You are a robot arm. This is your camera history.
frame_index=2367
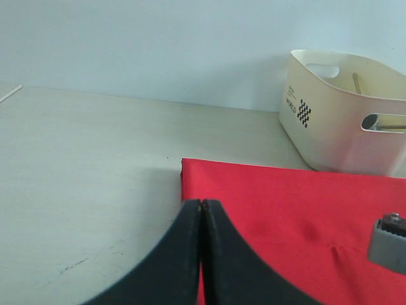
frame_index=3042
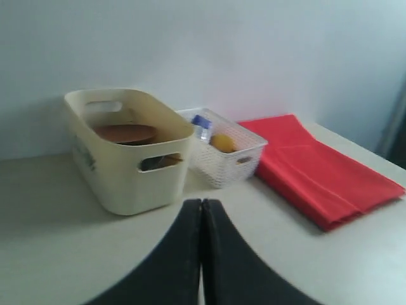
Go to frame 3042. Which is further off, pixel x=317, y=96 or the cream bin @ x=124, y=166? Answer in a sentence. It would be pixel x=317, y=96.
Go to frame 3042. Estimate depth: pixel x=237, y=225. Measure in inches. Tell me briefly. Around 21.7 inches.
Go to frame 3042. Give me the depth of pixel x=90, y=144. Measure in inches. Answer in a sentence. I'd estimate 19.6 inches.
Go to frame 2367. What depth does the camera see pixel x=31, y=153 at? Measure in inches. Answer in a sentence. That's 18.3 inches.
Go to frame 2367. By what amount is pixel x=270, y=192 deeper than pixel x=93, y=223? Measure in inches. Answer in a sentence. It's 2.3 inches deeper.
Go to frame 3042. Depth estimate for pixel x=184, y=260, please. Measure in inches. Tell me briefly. 3.0 inches or so.
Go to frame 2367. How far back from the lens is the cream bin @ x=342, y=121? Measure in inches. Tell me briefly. Estimated at 17.4 inches.
